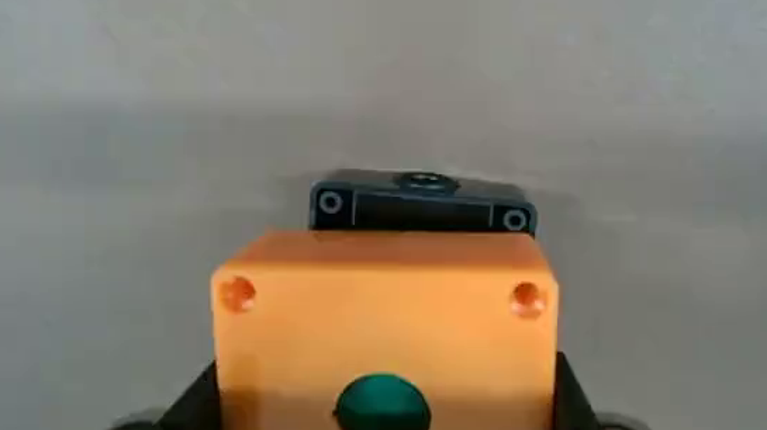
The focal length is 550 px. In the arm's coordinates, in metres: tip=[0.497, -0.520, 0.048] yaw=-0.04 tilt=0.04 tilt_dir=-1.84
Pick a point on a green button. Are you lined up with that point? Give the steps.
Green button: pixel (380, 413)
Spot straight below the gripper: (395, 364)
Gap right in the picture ~ -0.001 m
Gap up in the picture ~ 0.006 m, ignoring height (the point only appears below the landing spot because of the viewpoint)
Picture right, in the arm's axes = (cos(yaw), sin(yaw)) = (cos(-0.04), sin(-0.04)) = (0.999, -0.040)
Picture up, in the arm's axes = (-sin(yaw), cos(yaw)) = (0.040, 0.999)
Move = gap right * picture right + gap up * picture up = -0.001 * (0.999, -0.040) + 0.006 * (0.040, 0.999) = (-0.001, 0.006) m
Target = tip + move = (0.497, -0.520) + (-0.001, 0.006) = (0.496, -0.514) m
Length of the move = sqrt((-0.001)**2 + 0.006**2) = 0.006 m
Lined up (within 0.02 m)? 0.006 < 0.02, so yes
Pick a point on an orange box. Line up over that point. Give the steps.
Orange box: pixel (383, 335)
Spot straight below the gripper: (395, 364)
Gap right in the picture ~ 0.000 m
Gap up in the picture ~ 0.024 m
Picture right, in the arm's axes = (cos(yaw), sin(yaw)) = (cos(-0.04), sin(-0.04)) = (0.999, -0.040)
Picture up, in the arm's axes = (-sin(yaw), cos(yaw)) = (0.040, 0.999)
Move = gap right * picture right + gap up * picture up = 0.000 * (0.999, -0.040) + 0.024 * (0.040, 0.999) = (0.001, 0.024) m
Target = tip + move = (0.497, -0.520) + (0.001, 0.024) = (0.498, -0.496) m
Length of the move = sqrt(0.001**2 + 0.024**2) = 0.024 m
Lined up to begin with (within 0.02 m)? 0.024 >= 0.02, so no
